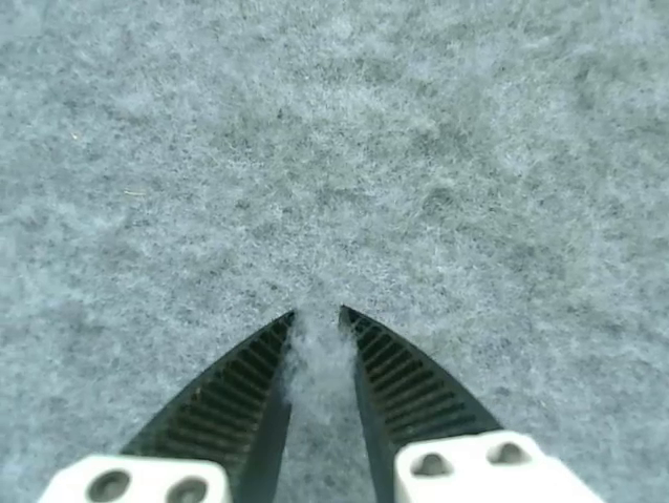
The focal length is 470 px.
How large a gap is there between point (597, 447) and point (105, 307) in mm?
143

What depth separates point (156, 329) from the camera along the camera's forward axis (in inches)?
5.38

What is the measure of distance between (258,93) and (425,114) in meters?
0.05

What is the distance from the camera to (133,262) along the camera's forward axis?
0.453 ft

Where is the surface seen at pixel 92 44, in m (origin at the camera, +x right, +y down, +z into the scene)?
(-0.073, -0.062, 0.143)

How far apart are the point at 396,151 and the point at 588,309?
69mm

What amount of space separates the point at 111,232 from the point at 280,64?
7.0cm

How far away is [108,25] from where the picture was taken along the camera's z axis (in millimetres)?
143

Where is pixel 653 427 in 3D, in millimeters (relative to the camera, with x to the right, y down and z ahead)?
(88, 48, 130)

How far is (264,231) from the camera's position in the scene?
0.450 ft

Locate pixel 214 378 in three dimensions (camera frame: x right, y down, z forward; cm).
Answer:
(-2.5, 2.6, 9.9)

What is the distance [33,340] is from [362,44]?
129mm

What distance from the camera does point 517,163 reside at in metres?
0.14

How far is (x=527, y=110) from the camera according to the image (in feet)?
0.45

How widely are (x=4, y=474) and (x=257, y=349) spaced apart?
9.0 centimetres

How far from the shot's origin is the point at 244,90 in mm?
140

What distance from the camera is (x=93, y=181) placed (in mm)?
140

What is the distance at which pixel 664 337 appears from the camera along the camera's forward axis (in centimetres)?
13.1
